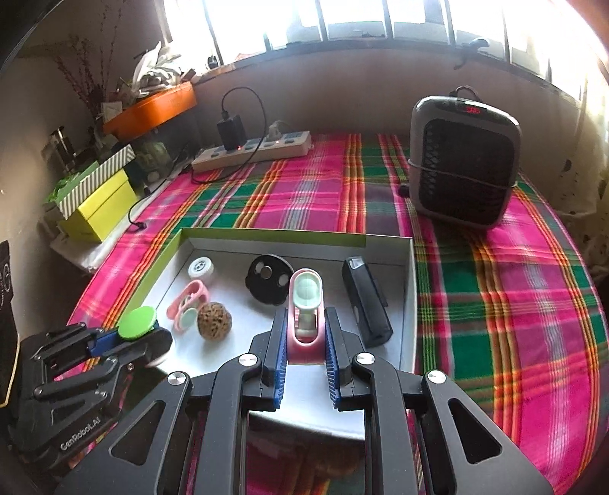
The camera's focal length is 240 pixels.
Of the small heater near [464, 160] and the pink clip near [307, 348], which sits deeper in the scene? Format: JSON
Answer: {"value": "small heater"}
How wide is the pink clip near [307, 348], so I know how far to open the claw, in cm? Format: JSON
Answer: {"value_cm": 1.8}
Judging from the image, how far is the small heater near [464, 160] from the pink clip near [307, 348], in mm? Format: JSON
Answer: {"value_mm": 206}
